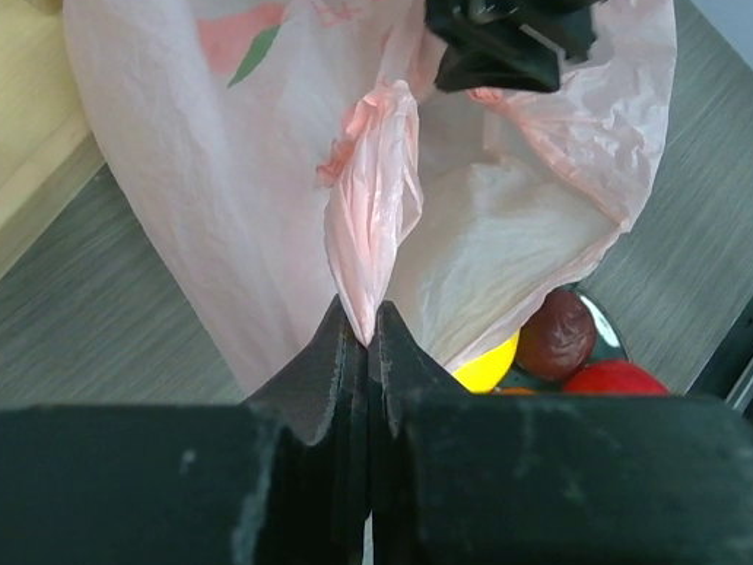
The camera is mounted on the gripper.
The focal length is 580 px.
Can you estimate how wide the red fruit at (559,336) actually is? 47 mm
